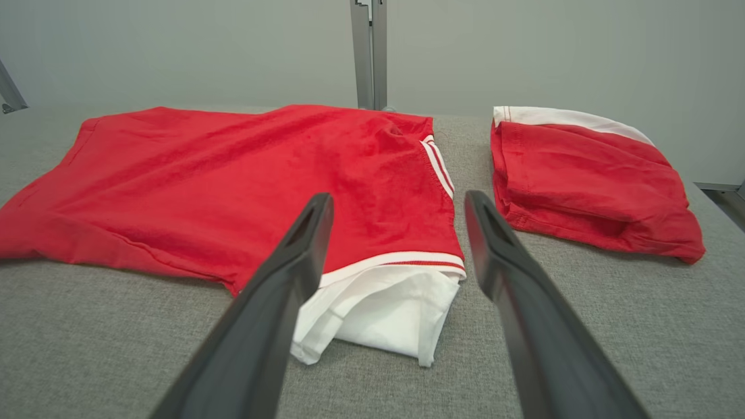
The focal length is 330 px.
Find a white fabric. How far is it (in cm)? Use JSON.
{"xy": [535, 116], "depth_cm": 33.3}
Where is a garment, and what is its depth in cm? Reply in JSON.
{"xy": [586, 181], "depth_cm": 27.9}
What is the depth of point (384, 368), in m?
0.191
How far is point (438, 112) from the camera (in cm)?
77.0
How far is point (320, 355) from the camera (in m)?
0.195
